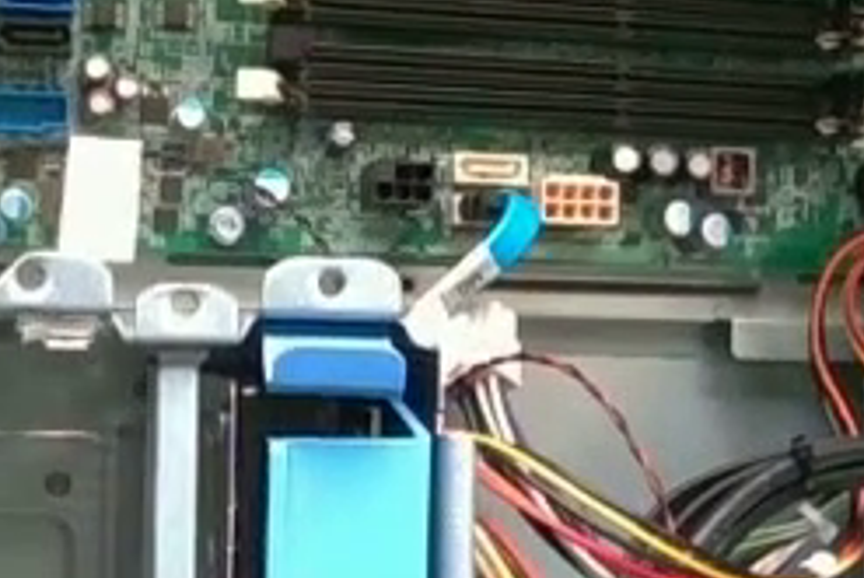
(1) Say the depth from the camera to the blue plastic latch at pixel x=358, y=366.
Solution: 16.4 centimetres
